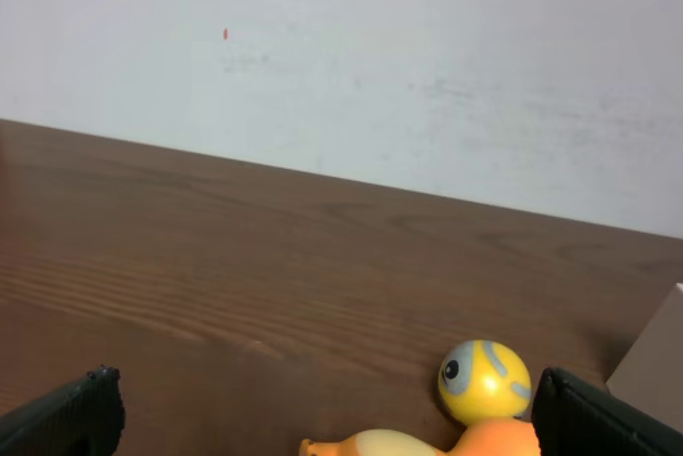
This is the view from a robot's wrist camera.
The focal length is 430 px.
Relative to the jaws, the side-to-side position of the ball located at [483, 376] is 10 centimeters to the right.
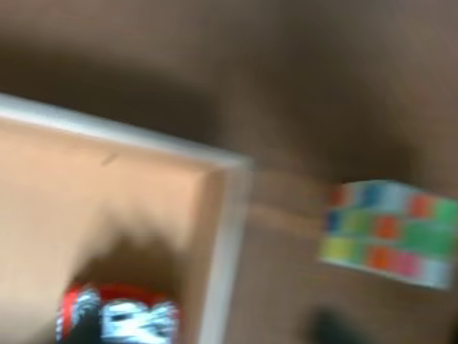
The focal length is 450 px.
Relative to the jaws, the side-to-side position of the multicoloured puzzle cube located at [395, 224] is 12 centimeters to the right.
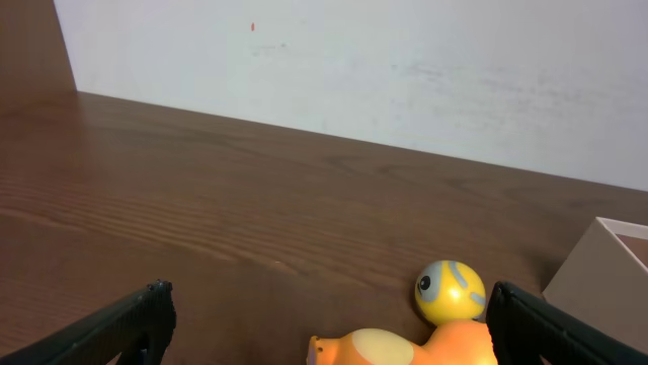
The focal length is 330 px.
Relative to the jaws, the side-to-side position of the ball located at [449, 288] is 10 centimeters to the right.
